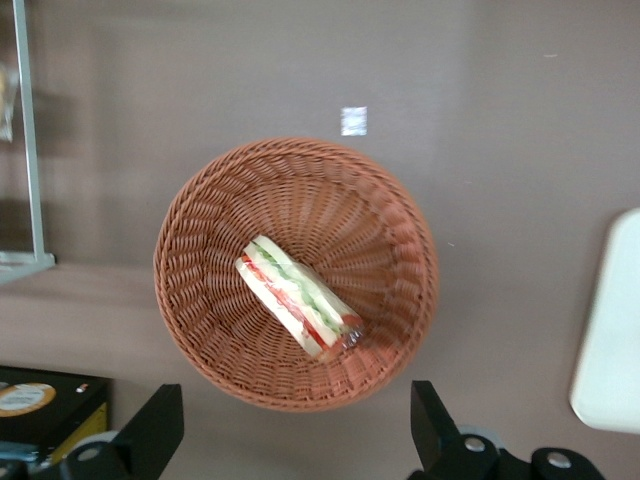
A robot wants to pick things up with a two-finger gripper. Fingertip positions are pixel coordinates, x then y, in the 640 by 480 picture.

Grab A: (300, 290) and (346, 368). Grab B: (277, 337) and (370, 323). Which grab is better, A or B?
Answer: B

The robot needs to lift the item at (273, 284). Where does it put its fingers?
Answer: [[304, 354], [344, 293]]

